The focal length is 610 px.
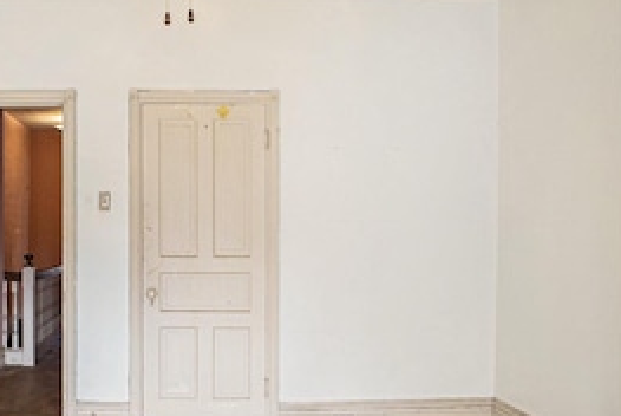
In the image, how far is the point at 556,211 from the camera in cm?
406

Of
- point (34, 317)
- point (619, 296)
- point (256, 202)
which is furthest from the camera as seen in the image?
point (34, 317)

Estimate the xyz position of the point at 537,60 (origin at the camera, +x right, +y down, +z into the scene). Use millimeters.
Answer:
(1336, -901, 4304)

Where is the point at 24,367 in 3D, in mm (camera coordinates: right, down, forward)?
(-2949, 1646, 5690)

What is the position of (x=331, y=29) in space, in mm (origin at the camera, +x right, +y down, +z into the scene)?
(88, -1222, 4453)

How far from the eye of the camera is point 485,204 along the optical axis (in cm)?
465

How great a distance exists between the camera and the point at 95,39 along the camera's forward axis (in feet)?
13.3

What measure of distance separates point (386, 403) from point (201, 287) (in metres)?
1.52

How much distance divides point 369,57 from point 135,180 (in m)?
1.84

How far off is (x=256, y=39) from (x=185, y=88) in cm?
60

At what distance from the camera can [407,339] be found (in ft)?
14.7

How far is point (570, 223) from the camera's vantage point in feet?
12.9

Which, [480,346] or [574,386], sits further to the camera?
[480,346]

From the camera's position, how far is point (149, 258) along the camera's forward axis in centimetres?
405

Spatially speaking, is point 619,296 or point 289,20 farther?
point 289,20

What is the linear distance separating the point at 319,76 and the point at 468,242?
61.5 inches

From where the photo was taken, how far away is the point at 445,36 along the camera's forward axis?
466cm

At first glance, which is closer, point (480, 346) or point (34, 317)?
point (480, 346)

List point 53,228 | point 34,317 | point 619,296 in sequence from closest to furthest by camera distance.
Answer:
point 619,296
point 34,317
point 53,228

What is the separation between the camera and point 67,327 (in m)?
3.86

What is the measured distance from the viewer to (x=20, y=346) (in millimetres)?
5874

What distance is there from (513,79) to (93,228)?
3.01 m

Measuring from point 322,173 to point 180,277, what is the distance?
1.22 meters
